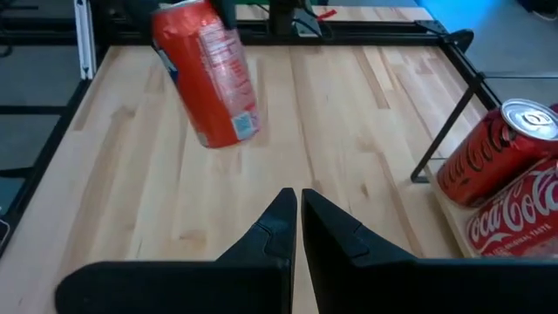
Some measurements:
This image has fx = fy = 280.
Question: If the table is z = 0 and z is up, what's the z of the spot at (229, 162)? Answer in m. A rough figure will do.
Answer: 0.00 m.

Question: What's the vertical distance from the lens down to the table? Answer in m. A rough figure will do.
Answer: 0.34 m.

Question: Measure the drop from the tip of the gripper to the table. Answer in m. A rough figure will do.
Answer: 0.24 m.

